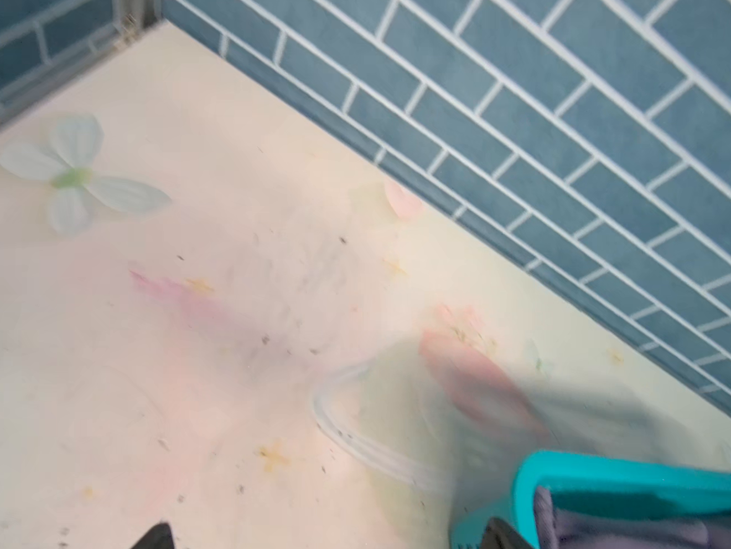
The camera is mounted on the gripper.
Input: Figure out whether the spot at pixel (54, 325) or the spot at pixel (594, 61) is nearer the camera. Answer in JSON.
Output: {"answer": "spot at pixel (54, 325)"}
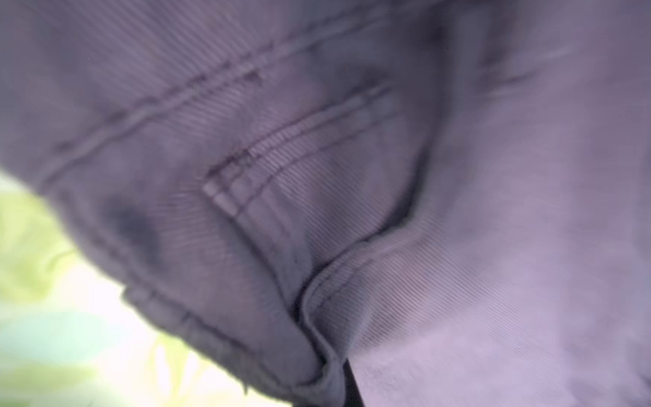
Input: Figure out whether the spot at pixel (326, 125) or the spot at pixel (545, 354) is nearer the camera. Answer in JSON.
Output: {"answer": "spot at pixel (326, 125)"}
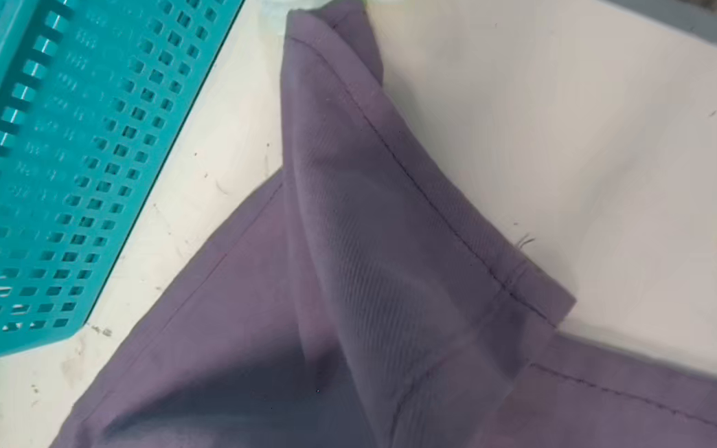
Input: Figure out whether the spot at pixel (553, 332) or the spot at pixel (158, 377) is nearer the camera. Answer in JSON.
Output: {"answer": "spot at pixel (553, 332)"}
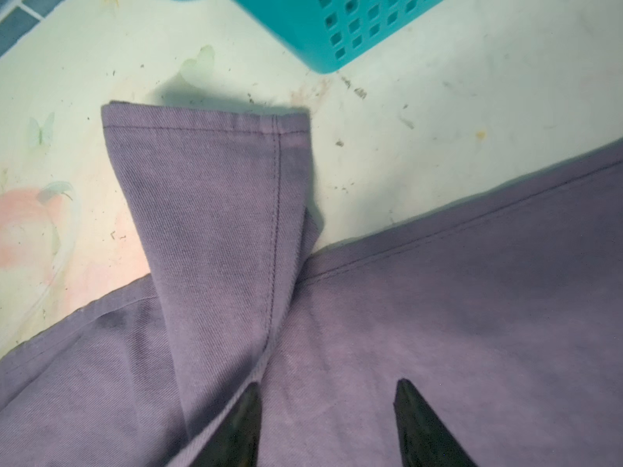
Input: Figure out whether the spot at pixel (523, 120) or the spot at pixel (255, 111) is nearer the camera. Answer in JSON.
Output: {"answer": "spot at pixel (523, 120)"}
